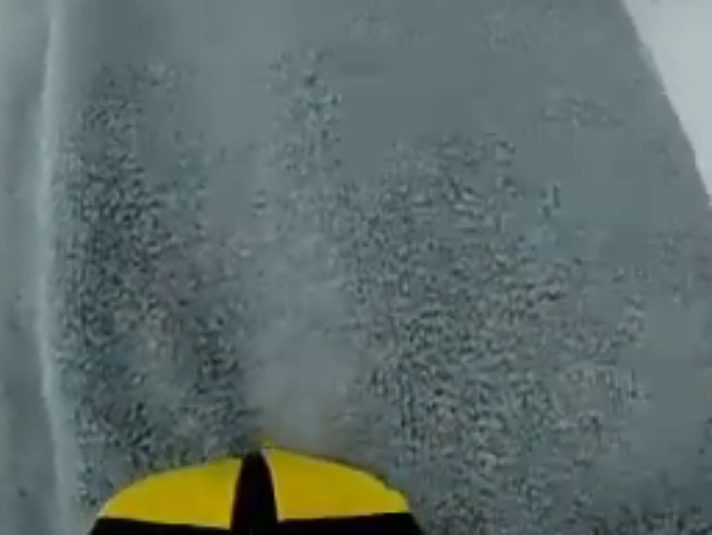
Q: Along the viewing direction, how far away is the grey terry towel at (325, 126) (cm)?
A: Around 13 cm
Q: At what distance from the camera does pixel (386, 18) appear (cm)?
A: Around 14 cm
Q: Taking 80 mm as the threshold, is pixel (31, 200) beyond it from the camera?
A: Yes
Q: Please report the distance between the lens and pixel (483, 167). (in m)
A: Around 0.13 m
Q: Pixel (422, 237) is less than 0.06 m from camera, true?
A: No
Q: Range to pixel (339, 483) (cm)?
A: Around 10 cm
